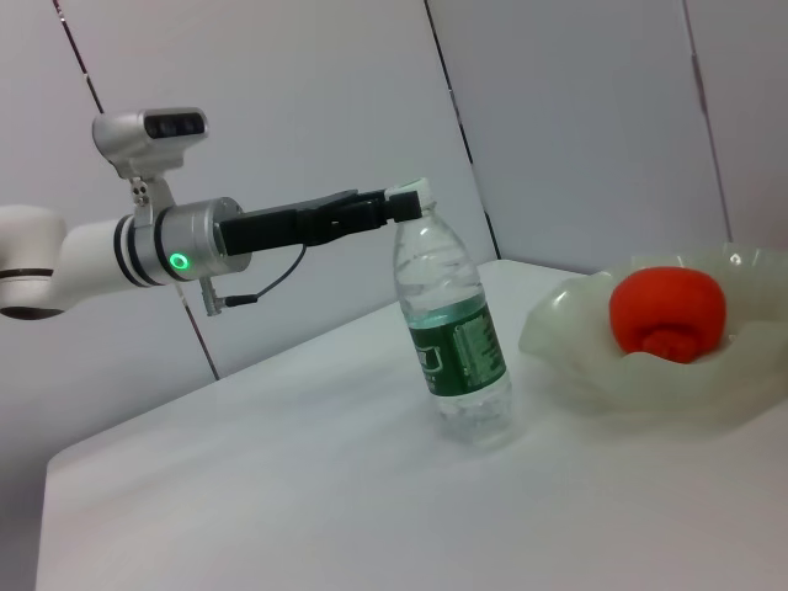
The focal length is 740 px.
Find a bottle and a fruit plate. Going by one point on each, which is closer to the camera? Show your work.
Bottle: at (436, 276), depth ≈ 54.2 cm
Fruit plate: at (568, 333), depth ≈ 62.0 cm
Compare the depths: 54.2 < 62.0
Closer: bottle
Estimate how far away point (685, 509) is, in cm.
42.2
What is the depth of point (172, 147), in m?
0.557
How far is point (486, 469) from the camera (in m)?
0.523
